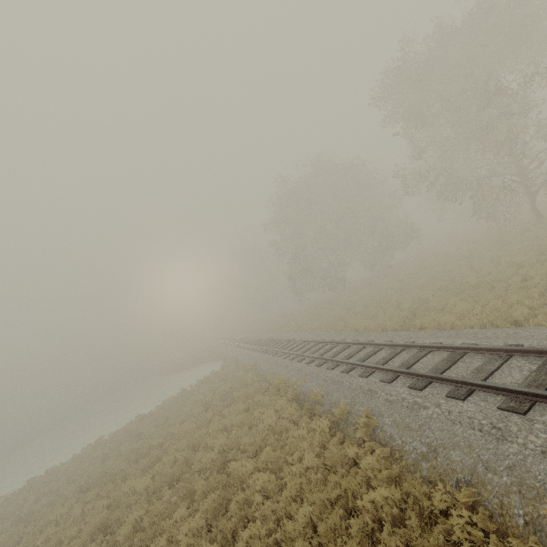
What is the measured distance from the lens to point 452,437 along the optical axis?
5.76 m

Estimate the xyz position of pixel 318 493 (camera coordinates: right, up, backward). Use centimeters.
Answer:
(101, -488, -632)

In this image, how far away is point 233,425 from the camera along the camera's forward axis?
12554 mm

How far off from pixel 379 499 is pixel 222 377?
63.3 ft

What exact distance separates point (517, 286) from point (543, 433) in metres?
9.64

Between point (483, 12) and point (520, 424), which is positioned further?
point (483, 12)

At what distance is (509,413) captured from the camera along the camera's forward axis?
5439 millimetres

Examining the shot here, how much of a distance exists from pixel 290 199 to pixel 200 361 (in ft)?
90.5

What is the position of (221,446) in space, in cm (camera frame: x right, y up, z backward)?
(-205, -680, -1119)

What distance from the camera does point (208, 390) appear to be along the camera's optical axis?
69.7 feet

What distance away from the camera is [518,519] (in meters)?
4.09

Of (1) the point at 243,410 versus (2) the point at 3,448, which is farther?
(2) the point at 3,448

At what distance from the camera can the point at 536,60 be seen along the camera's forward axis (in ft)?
60.9

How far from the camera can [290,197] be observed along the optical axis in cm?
3340

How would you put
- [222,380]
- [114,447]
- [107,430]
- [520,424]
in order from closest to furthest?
[520,424]
[114,447]
[222,380]
[107,430]

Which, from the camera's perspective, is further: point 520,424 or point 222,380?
point 222,380

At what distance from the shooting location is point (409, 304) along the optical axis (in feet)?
54.4

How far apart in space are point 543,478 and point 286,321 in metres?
33.7

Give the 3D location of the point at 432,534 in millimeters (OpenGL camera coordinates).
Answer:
(2395, -3929, -4299)

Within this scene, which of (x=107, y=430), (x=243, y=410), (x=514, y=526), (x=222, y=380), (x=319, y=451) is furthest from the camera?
(x=107, y=430)
